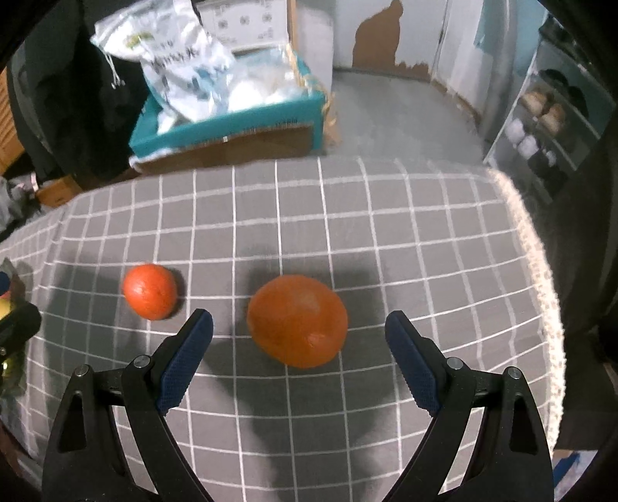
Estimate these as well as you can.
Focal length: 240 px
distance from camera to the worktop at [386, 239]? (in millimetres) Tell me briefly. That's 198 mm.
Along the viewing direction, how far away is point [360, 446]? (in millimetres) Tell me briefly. Roughly 128 mm.
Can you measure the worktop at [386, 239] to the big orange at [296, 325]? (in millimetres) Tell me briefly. It's about 119 mm.
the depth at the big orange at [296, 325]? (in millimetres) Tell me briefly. 123 mm from the camera.
